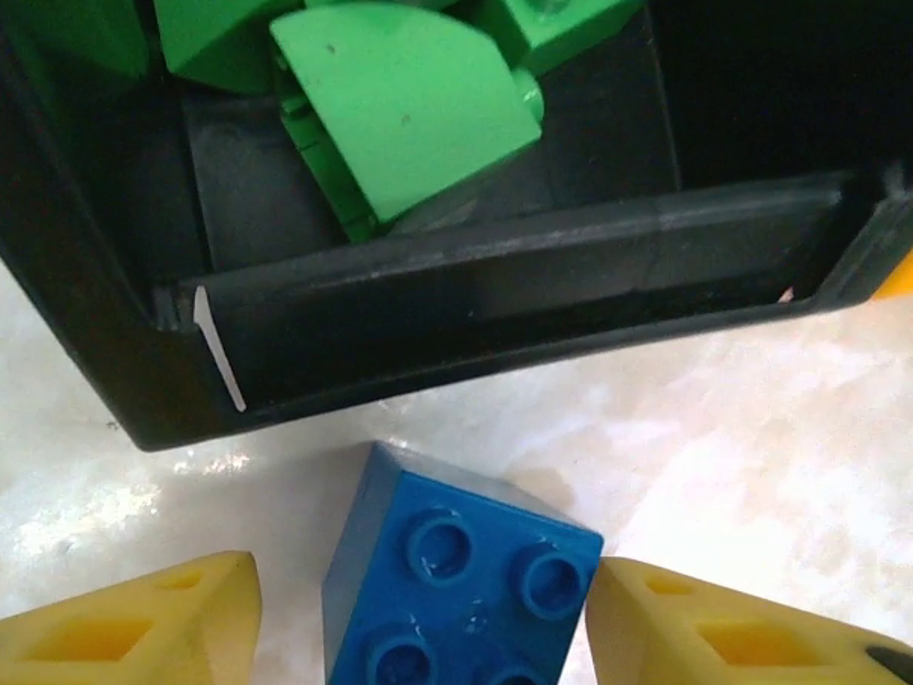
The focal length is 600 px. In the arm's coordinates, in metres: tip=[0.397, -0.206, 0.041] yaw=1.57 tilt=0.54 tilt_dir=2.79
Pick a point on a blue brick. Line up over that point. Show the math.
Blue brick: at (460, 599)
Where the gripper would land: (424, 585)
Error right in the picture ≈ 0.002 m
Error up in the picture ≈ 0.003 m
Picture right, in the arm's axes = (cos(yaw), sin(yaw)) = (cos(1.57), sin(1.57)) = (0.001, 1.000)
Picture up, in the arm's axes = (-sin(yaw), cos(yaw)) = (-1.000, 0.001)
Move = error right * picture right + error up * picture up = 0.002 * (0.001, 1.000) + 0.003 * (-1.000, 0.001) = (-0.003, 0.002) m
Target = tip + move = (0.397, -0.206) + (-0.003, 0.002) = (0.394, -0.204) m
Distance to move = sqrt((-0.003)^2 + 0.002^2) = 0.004 m
Lined up before the move (within 0.02 m)? 0.004 < 0.02, so yes
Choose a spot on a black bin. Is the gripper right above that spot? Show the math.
Black bin: at (520, 303)
Where the gripper would land: (424, 585)
Error right in the picture ≈ 0.011 m
Error up in the picture ≈ 0.044 m
Picture right, in the arm's axes = (cos(yaw), sin(yaw)) = (cos(1.57), sin(1.57)) = (0.001, 1.000)
Picture up, in the arm's axes = (-sin(yaw), cos(yaw)) = (-1.000, 0.001)
Move = error right * picture right + error up * picture up = 0.011 * (0.001, 1.000) + 0.044 * (-1.000, 0.001) = (-0.044, 0.011) m
Target = tip + move = (0.397, -0.206) + (-0.044, 0.011) = (0.353, -0.195) m
Distance to move = sqrt((-0.044)^2 + 0.011^2) = 0.045 m
Lined up (within 0.02 m)? 0.045 >= 0.02, so no
